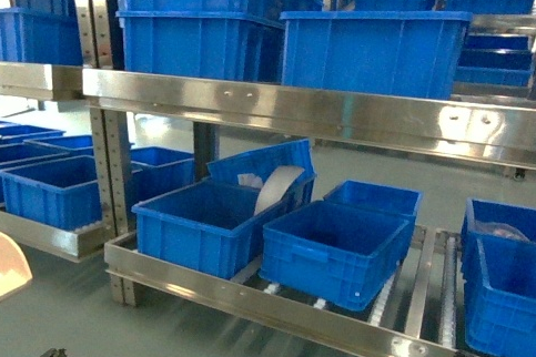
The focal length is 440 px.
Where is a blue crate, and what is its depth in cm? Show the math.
Position in the image: (416, 44)
Endpoints: (285, 52), (459, 55)
Span in the image = sqrt((459 - 285)^2 + (55 - 52)^2) = 174 px
Actual span: about 32.9 cm
Depth = focal length * actual span / span in the image = 440 * 32.9 / 174 = 83.2 cm
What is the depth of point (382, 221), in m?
1.464
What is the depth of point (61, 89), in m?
1.300
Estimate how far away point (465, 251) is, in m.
1.409
